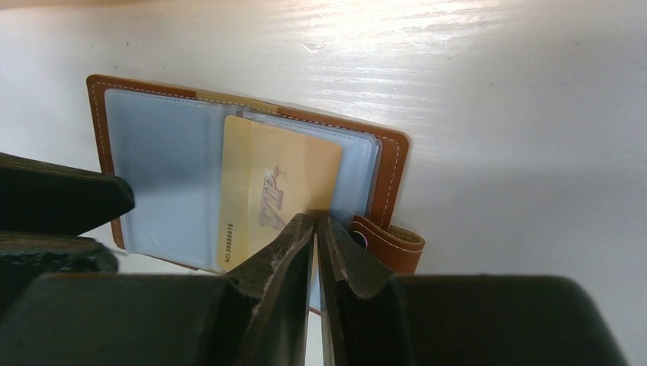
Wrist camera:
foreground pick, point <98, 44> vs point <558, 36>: point <558, 36>
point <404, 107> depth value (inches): 5.0
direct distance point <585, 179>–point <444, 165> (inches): 1.8
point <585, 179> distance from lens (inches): 4.4
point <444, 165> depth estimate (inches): 5.1
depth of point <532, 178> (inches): 4.6
